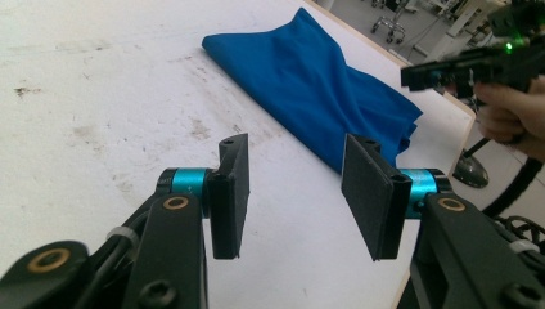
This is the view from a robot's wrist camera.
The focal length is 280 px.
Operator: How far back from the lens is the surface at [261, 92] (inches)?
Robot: 10.8
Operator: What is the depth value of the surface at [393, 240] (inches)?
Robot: 3.2
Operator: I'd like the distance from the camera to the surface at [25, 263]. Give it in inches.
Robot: 2.1
